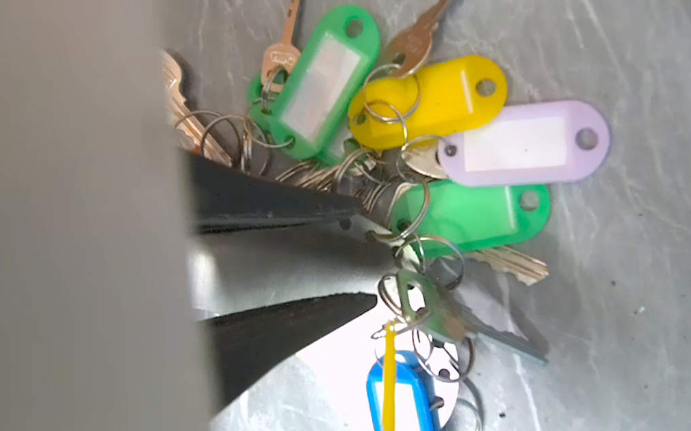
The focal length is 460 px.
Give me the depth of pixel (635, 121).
approx. 126 millimeters

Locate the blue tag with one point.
(418, 427)

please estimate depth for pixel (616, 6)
approx. 127 millimeters

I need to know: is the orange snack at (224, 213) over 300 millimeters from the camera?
no orange snack visible

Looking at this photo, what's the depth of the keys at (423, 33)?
approx. 144 millimeters

